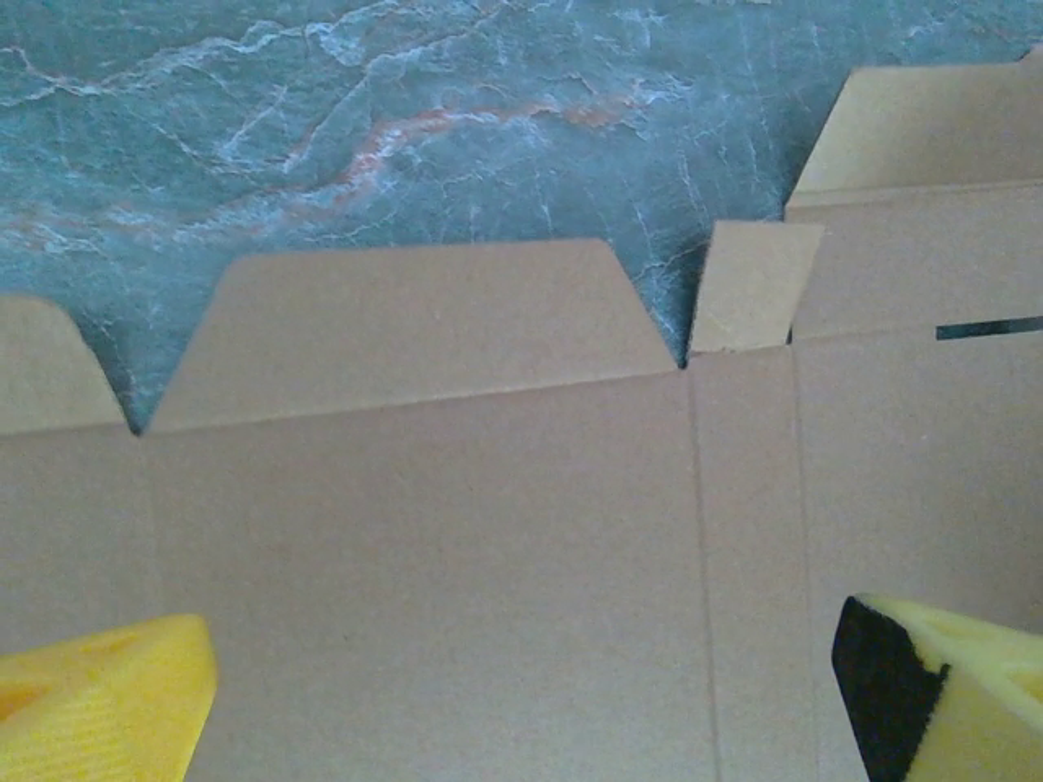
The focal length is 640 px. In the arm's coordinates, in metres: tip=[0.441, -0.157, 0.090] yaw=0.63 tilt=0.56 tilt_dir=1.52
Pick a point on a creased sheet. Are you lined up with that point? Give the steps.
Creased sheet: at (424, 536)
Going straight down, the gripper lands at: (418, 522)
Gap right in the picture ≈ 0.002 m
Gap up in the picture ≈ -0.004 m
Picture right, in the arm's axes = (cos(yaw), sin(yaw)) = (cos(0.63), sin(0.63)) = (0.808, 0.589)
Picture up, in the arm's axes = (-sin(yaw), cos(yaw)) = (-0.589, 0.808)
Move = gap right × picture right + gap up × picture up = 0.002 × (0.808, 0.589) + (-0.004) × (-0.589, 0.808) = (0.004, -0.002) m
Target = tip + move = (0.441, -0.157) + (0.004, -0.002) = (0.445, -0.159) m
Length of the move = √(0.004² + (-0.002)²) = 0.004 m
Lined up (within 0.02 m)? 0.004 < 0.02, so yes
